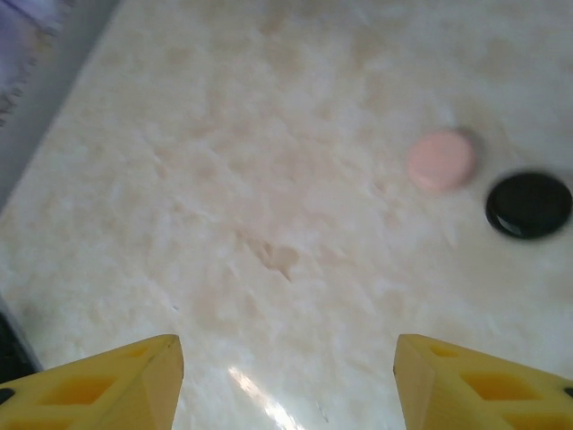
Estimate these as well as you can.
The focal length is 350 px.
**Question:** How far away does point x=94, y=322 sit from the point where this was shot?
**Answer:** around 41.4 centimetres

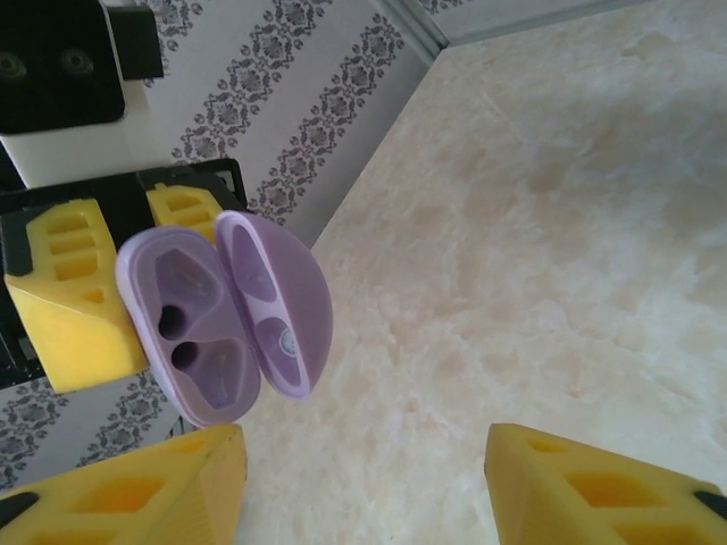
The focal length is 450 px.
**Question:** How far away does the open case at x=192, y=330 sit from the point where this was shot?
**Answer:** around 10.0 centimetres

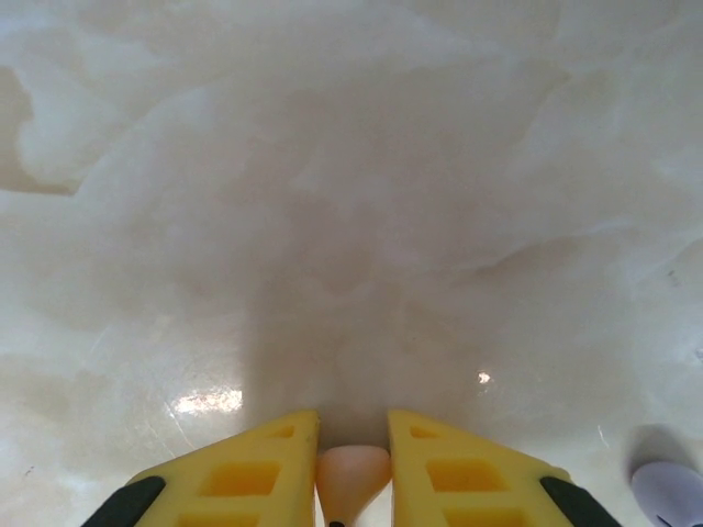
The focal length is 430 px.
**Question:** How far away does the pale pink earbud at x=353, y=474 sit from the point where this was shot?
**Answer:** around 8.7 centimetres

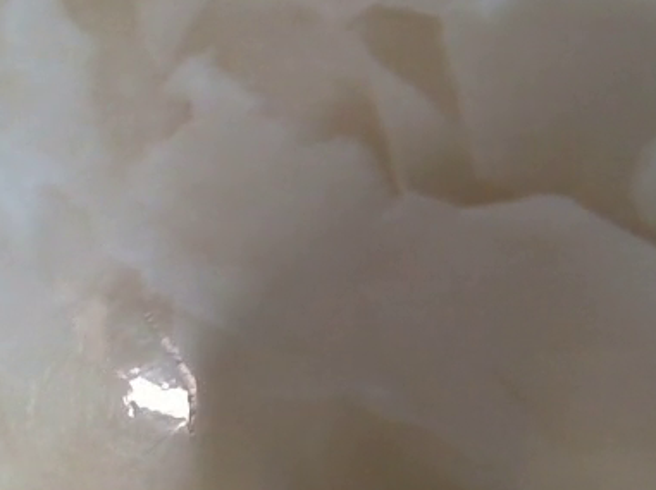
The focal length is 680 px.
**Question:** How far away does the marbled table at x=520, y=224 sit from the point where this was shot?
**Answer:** around 7.9 centimetres

